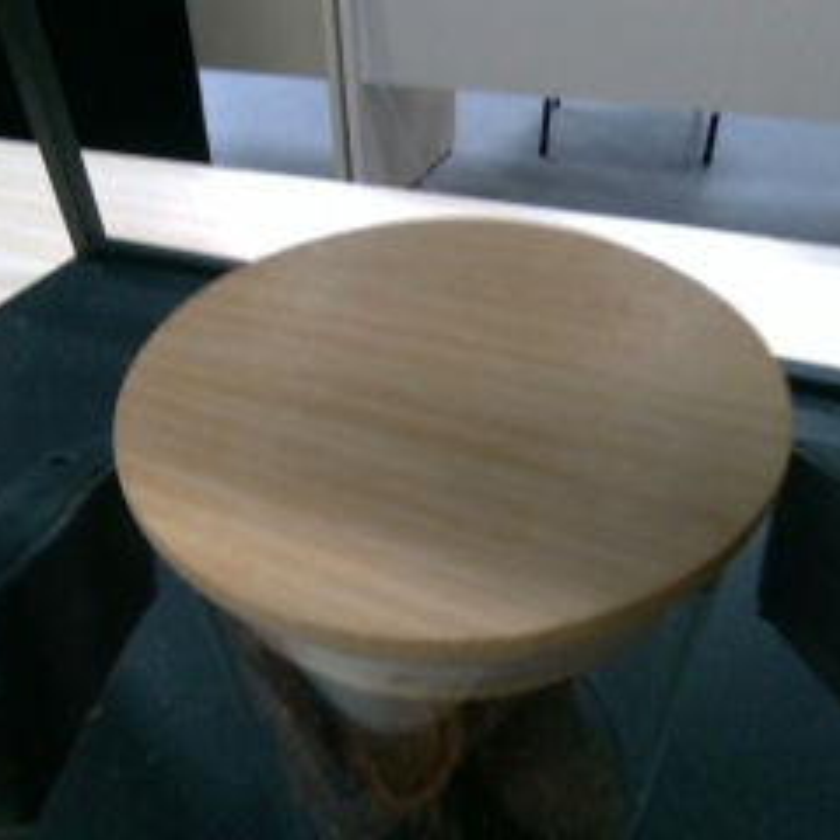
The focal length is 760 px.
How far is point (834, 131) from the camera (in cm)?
211.3
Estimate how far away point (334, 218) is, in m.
0.339
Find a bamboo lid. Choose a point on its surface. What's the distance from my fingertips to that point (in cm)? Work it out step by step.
Where the fingertips would meet: pixel (444, 479), depth ≈ 11.2 cm
Bamboo lid: pixel (453, 414), depth ≈ 7.3 cm
Forward = object depth − fingertip depth = 7.3 − 11.2 = -3.9 cm
Right of the fingertips ≈ -0.2 cm
Down from the fingertips ≈ -0.9 cm
Total distance = √(forward² + right² + down²) = √((-3.9)² + (-0.2)² + (-0.9)²) = 4.0 cm
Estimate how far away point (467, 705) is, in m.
0.065
